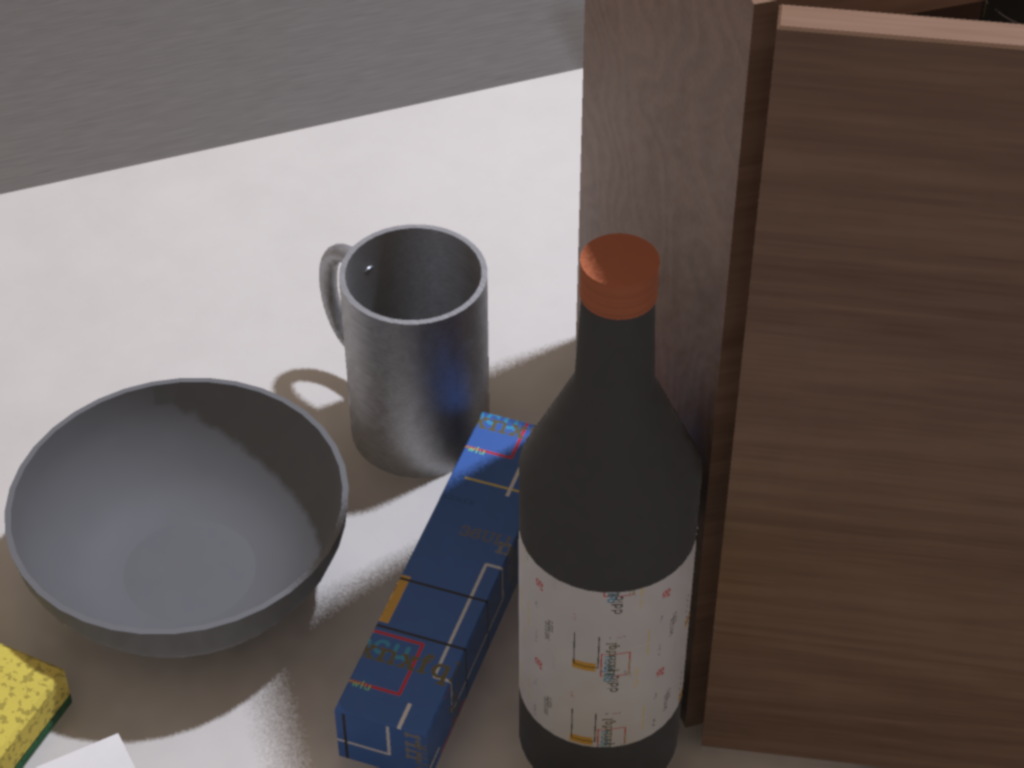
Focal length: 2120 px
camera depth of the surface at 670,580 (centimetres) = 89
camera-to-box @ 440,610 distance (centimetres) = 101
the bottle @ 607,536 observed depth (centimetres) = 85
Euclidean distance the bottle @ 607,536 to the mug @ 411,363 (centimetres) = 24
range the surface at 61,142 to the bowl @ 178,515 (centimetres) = 178
